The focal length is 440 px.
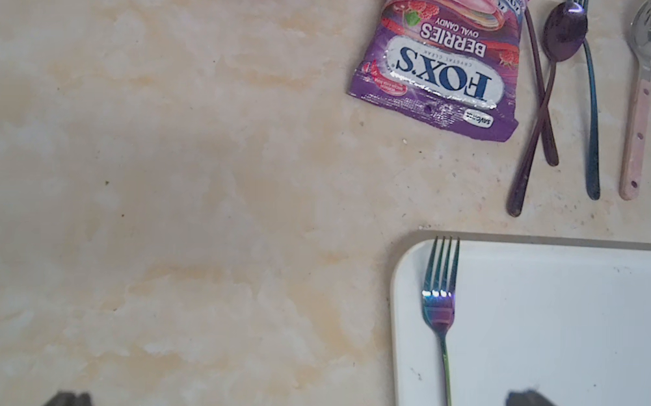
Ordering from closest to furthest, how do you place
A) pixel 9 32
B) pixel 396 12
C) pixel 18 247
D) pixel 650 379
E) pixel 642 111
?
1. pixel 18 247
2. pixel 9 32
3. pixel 396 12
4. pixel 650 379
5. pixel 642 111

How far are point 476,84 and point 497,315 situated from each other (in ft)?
0.51

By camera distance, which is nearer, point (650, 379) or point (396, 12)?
point (396, 12)

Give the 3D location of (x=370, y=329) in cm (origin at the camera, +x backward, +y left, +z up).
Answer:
(-29.6, -2.7, -7.4)

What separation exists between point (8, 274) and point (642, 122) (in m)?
0.50

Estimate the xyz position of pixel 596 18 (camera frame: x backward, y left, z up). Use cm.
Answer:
(-43.1, -25.6, 16.8)

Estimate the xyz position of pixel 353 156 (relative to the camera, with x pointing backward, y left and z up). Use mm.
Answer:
(-319, -19, 33)

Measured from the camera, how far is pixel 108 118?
0.27 m

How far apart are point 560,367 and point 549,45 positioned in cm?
24.3

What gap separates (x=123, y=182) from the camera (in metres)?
0.27

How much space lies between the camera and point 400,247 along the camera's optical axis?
31.5cm

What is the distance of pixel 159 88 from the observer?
0.934 feet

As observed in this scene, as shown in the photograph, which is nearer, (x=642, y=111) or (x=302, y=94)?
(x=302, y=94)

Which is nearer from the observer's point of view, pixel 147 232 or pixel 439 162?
pixel 147 232

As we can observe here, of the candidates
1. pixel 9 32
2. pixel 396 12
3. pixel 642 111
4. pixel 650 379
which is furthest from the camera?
pixel 642 111

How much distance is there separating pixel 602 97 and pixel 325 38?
25.6 cm

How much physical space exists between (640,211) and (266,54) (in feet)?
1.06

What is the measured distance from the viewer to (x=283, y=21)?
0.32m

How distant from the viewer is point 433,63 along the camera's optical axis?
0.33 metres

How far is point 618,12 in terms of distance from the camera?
44.2 centimetres

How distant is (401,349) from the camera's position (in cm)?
29.8

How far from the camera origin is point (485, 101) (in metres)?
0.33

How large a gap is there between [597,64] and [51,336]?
1.565 ft
